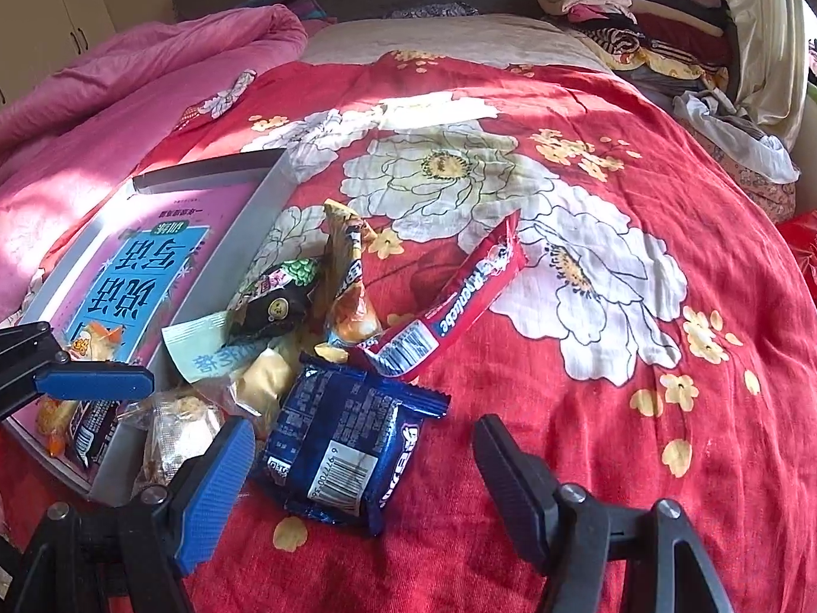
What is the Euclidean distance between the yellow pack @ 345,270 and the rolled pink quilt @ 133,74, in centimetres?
~81.0 centimetres
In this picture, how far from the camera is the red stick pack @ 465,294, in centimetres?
~15.6 centimetres
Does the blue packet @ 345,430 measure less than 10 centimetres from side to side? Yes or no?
yes
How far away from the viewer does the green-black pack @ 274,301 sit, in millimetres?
~177 millimetres
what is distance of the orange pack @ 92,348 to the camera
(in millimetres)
~190 millimetres
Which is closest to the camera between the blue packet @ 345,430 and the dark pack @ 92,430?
the blue packet
